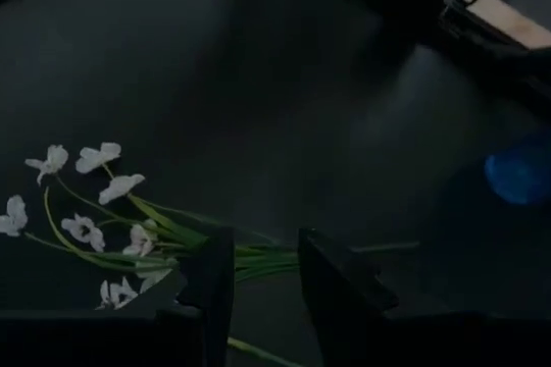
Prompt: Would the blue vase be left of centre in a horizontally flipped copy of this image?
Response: yes

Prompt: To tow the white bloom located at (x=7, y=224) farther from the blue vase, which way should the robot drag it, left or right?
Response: left

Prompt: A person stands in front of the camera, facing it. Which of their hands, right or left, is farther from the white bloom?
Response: left

